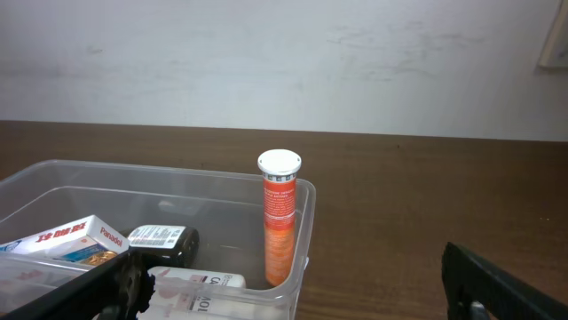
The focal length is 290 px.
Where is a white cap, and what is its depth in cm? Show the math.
Location: (279, 160)
Edge pixels: (257, 162), (301, 162)
Span in the image = 301 - 257 = 44 px
True span ≈ 3.4 cm
Distance = focal length * true span / span in the image = 290 * 3.4 / 44 = 22.4 cm
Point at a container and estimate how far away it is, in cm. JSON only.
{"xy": [59, 191], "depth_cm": 34.0}
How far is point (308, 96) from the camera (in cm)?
59.9
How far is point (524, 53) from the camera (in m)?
0.500
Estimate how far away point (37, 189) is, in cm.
31.8
